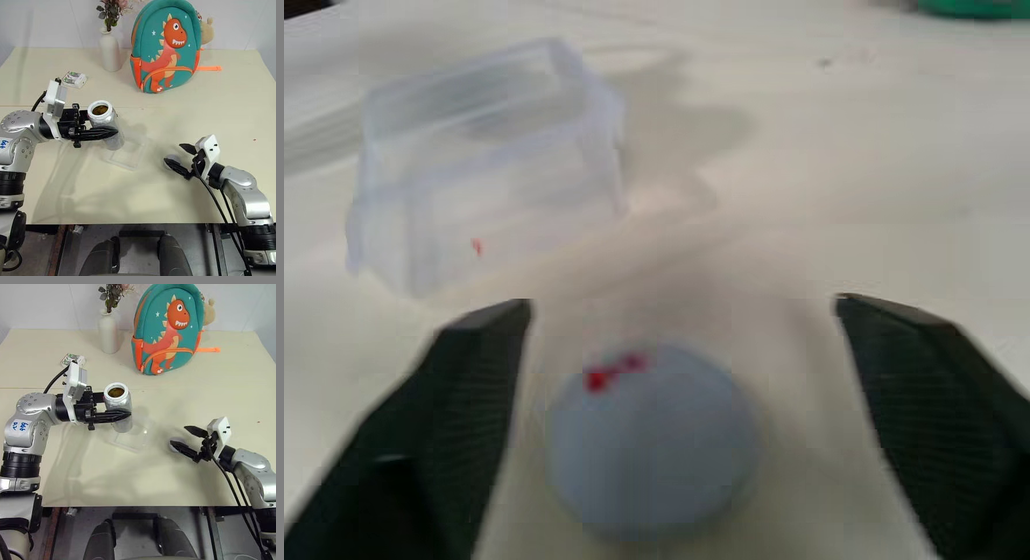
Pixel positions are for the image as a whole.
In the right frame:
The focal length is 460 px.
What does the grey lid seen at column 652, row 438 measure across (mm)?
46
From this vantage point, how far off is the grey lid seen at column 652, row 438 (mm)?
94
